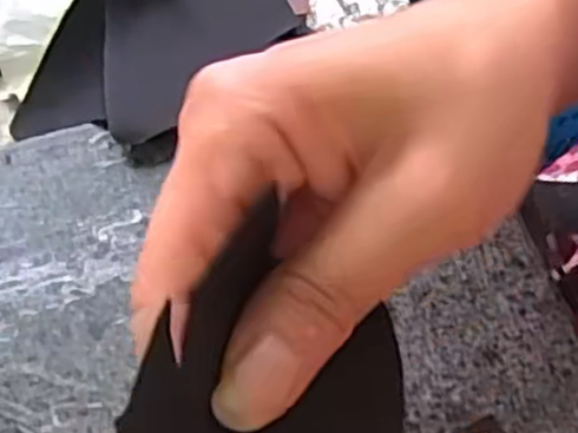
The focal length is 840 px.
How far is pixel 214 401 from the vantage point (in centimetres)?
16.8

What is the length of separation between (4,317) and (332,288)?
15.4cm

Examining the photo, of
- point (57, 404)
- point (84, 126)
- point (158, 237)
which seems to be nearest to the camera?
point (158, 237)

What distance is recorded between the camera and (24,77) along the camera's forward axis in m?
0.359

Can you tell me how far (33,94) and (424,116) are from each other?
223mm

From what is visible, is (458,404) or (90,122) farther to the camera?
(90,122)

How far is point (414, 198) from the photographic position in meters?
0.173

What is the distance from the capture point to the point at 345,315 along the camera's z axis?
17.8 centimetres

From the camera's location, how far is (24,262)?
298 millimetres

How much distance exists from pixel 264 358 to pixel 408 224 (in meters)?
0.040

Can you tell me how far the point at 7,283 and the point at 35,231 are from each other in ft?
0.069

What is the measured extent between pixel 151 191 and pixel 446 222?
0.162m

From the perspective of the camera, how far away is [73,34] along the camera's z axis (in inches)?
14.22

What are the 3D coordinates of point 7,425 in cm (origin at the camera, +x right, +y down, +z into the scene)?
(-8.7, 6.4, 27.0)

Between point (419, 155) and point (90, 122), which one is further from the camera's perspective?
point (90, 122)

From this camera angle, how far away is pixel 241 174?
169 millimetres

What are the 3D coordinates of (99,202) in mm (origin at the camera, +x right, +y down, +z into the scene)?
(-69, -6, 310)

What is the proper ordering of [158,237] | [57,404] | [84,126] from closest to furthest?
[158,237] → [57,404] → [84,126]

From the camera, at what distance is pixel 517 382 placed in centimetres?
28.1

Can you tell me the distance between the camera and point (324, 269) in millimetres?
176

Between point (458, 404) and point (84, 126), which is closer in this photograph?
point (458, 404)

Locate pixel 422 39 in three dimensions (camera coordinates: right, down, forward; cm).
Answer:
(3.0, -3.9, 18.4)

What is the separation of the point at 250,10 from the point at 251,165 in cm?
21.8
